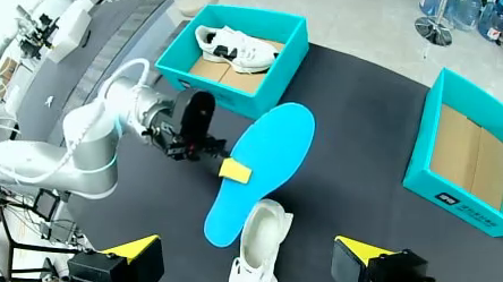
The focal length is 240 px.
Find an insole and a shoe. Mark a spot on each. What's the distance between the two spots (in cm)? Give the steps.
Insole: pixel (272, 147), depth ≈ 31.2 cm
Shoe: pixel (252, 280), depth ≈ 42.6 cm
Gap in the image plane ≈ 26.0 cm
Depth gap = 42.6 - 31.2 = 11.4 cm
Total distance = sqrt(gap in the image plane^2 + depth gap^2) = sqrt(26.0^2 + 11.4^2) = 28.4 cm
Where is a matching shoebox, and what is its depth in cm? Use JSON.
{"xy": [249, 95], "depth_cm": 53.0}
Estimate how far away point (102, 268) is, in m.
0.060
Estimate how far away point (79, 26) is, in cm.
128.4
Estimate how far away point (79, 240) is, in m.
1.617
